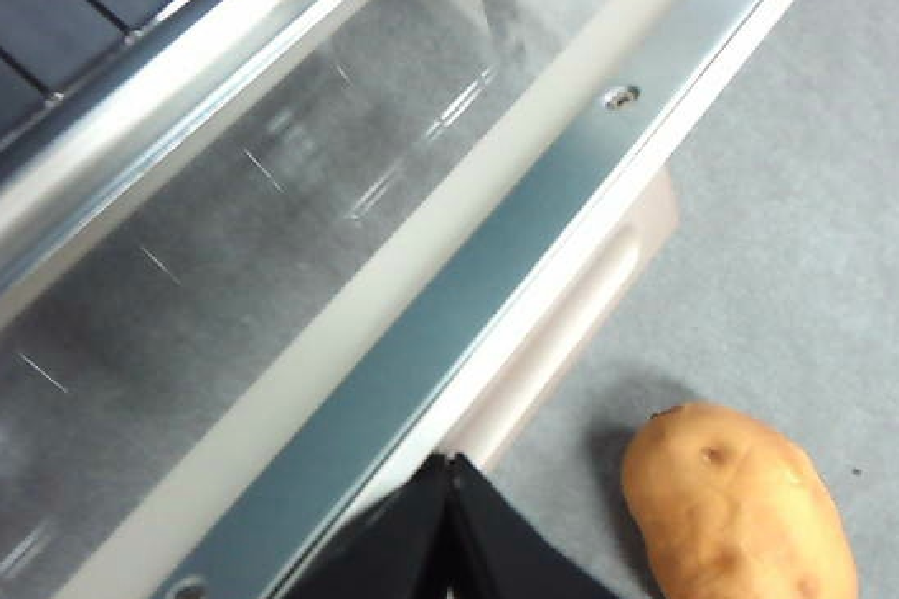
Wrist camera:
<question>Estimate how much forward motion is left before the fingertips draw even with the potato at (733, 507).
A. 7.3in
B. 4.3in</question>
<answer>B</answer>
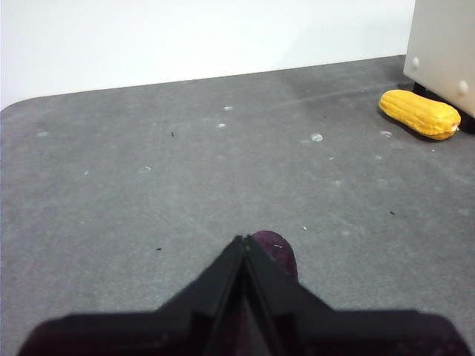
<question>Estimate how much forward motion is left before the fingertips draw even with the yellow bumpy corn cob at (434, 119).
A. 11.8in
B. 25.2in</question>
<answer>A</answer>
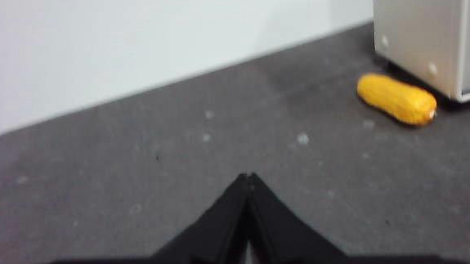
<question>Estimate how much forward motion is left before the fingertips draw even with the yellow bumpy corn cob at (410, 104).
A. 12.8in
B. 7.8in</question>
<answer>A</answer>
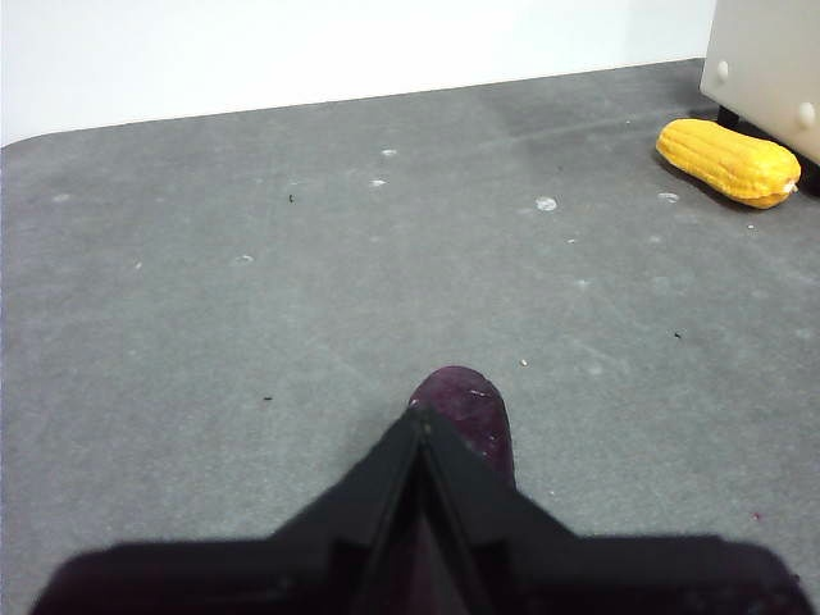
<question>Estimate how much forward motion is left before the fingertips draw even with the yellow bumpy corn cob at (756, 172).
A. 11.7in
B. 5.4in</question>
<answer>A</answer>
